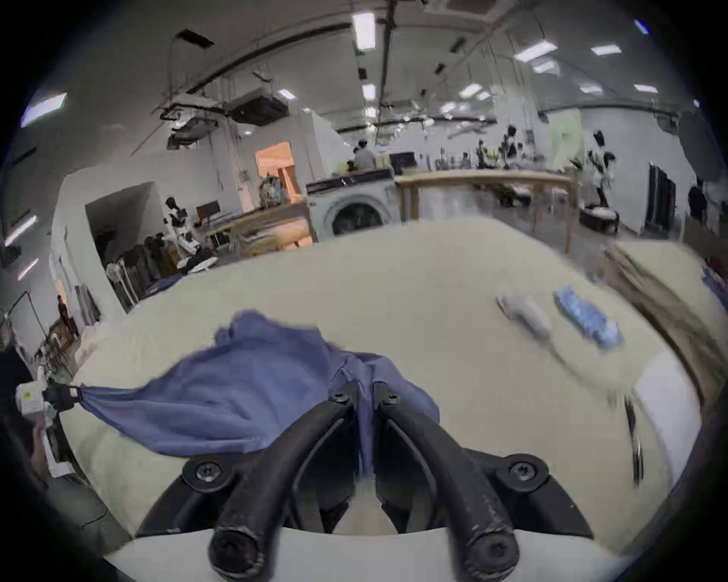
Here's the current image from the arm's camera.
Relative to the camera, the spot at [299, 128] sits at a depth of 4.8 m.
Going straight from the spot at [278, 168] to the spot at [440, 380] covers 6.9 m.
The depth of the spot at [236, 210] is 5.2 m.
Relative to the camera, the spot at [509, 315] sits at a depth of 0.3 m.
